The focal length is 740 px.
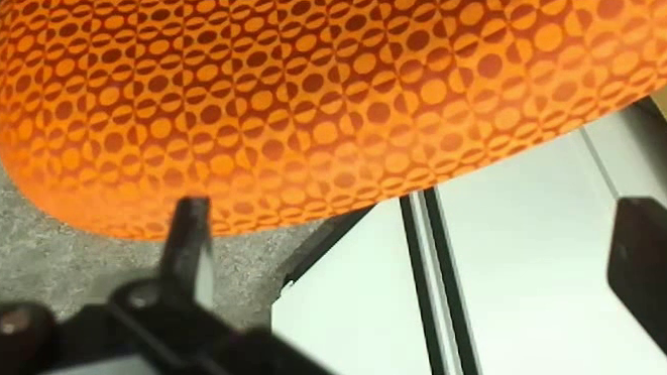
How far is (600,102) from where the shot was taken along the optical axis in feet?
1.28

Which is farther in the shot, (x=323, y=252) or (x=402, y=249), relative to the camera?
(x=323, y=252)

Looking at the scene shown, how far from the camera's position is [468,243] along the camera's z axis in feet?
4.51

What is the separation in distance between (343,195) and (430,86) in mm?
78

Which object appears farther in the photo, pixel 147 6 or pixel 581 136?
pixel 581 136

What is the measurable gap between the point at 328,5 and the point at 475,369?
91.6cm

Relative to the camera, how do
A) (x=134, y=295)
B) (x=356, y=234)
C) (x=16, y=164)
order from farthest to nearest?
(x=356, y=234) > (x=16, y=164) > (x=134, y=295)

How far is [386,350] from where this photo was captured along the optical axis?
58.38 inches

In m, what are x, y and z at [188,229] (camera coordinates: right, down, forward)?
(-0.027, 0.008, 0.138)

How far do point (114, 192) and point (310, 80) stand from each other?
133 mm

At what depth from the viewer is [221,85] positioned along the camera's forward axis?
16.60 inches

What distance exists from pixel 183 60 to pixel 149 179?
0.247 feet

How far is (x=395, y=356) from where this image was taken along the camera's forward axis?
1.45 m

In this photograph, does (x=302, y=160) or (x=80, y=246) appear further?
(x=80, y=246)

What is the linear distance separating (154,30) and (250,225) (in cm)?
13.7

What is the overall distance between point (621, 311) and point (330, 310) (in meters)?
0.76

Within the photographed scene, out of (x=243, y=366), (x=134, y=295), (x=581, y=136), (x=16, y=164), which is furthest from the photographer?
(x=581, y=136)

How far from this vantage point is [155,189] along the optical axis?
1.379ft

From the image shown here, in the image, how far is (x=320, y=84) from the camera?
0.41 meters

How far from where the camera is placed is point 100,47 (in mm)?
448

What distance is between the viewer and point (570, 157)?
1279mm

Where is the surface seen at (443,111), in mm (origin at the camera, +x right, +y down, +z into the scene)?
(56, -40, 388)

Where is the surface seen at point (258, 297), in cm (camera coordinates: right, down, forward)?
(-20.5, 29.7, 202.3)
